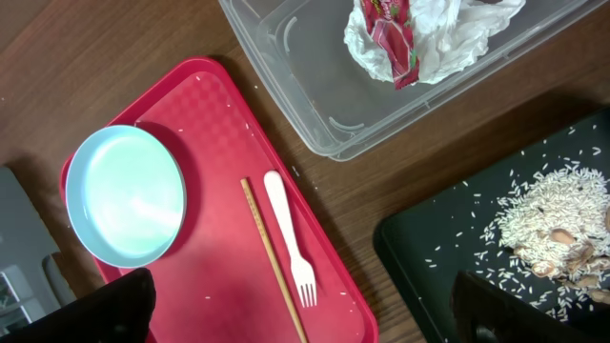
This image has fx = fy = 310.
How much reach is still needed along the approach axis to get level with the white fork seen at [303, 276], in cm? 20.2 cm
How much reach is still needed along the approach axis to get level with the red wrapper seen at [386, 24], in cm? 25.6 cm
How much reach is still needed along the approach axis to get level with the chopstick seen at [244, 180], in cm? 26.1 cm
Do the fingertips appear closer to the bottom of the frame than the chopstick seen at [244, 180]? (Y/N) Y
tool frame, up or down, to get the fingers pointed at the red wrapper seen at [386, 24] Up
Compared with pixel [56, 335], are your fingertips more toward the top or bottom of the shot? Top
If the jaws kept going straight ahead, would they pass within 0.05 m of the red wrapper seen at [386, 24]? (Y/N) N
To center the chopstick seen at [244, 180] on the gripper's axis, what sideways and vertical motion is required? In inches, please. Left 2.8 in / down 3.7 in
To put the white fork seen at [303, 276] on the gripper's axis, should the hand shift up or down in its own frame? Down
